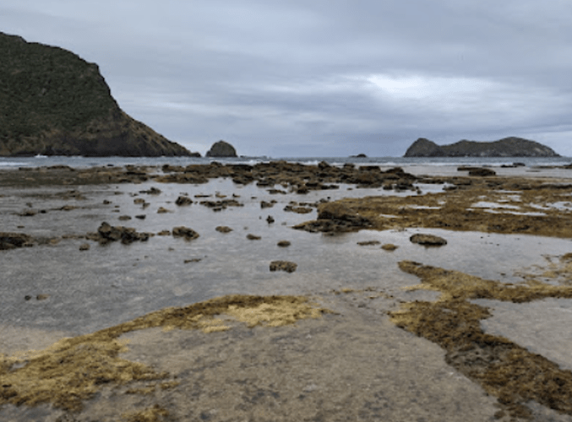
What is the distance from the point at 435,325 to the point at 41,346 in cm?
540

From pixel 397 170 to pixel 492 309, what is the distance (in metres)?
43.0

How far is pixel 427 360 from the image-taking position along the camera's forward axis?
4.70 meters

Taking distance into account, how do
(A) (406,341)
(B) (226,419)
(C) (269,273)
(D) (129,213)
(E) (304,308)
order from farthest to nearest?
(D) (129,213) → (C) (269,273) → (E) (304,308) → (A) (406,341) → (B) (226,419)

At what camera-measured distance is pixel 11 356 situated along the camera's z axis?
189 inches

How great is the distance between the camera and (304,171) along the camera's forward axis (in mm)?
49375

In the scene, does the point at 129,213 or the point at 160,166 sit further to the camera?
the point at 160,166

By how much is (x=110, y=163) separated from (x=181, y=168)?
81.2 ft

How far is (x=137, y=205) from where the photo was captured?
65.0 ft

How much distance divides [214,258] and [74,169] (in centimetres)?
5289

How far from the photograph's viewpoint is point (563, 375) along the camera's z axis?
13.9 ft

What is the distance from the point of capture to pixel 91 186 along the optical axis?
98.3ft

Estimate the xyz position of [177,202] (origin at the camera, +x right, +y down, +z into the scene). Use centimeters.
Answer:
(-577, -47, 2089)

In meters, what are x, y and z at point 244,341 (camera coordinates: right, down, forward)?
(-0.55, 1.74, 5.21)

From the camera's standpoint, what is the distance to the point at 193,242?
11453 mm

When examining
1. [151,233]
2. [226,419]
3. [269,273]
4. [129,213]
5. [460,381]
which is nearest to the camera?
[226,419]

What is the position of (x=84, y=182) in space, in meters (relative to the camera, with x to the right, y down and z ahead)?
(-17.39, -2.44, 33.72)

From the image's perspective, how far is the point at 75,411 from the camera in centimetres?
366

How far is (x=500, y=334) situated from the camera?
5375 mm

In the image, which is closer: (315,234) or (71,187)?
(315,234)

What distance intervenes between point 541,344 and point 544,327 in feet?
2.30

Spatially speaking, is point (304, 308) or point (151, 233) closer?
point (304, 308)

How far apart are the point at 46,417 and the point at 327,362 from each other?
287 cm
